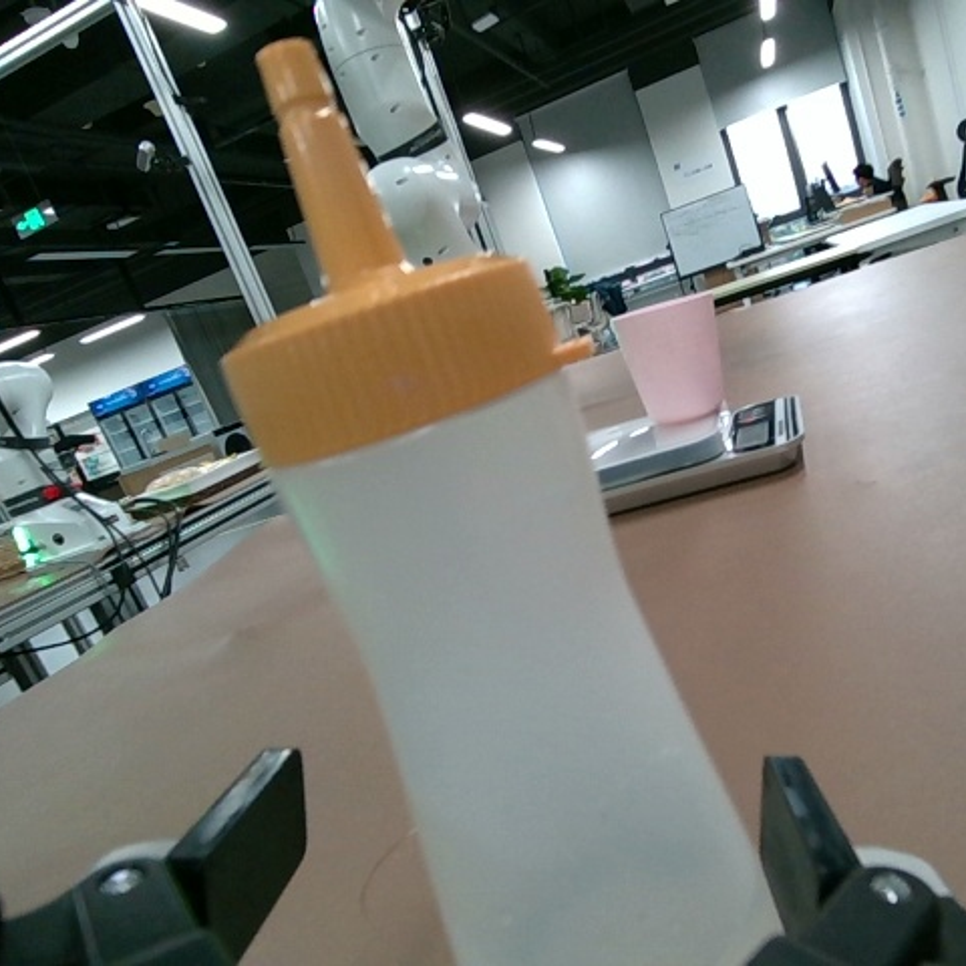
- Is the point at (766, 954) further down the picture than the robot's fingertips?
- Yes.
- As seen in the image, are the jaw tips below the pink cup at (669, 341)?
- Yes.
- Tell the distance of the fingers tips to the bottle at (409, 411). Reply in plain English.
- Close to 9.2 centimeters.
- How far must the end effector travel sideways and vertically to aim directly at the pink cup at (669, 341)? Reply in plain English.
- Adjust 6.8 centimeters right and 11.6 centimeters up.
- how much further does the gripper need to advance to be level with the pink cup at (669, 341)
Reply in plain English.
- Approx. 38.9 centimeters.
